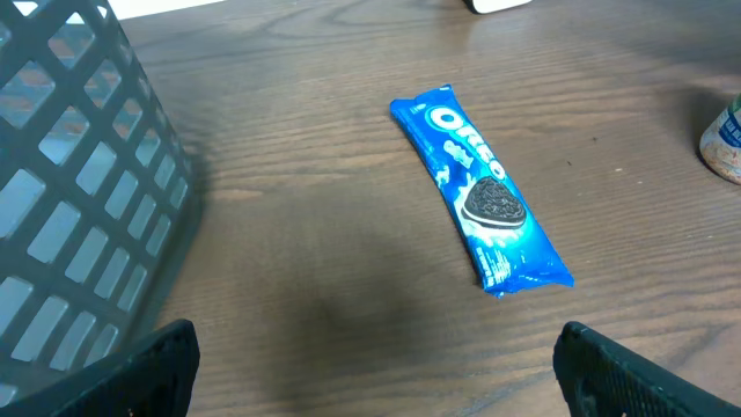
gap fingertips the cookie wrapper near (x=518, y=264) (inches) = 7
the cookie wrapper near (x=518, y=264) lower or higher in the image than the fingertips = higher
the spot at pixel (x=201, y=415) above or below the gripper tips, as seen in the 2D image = below
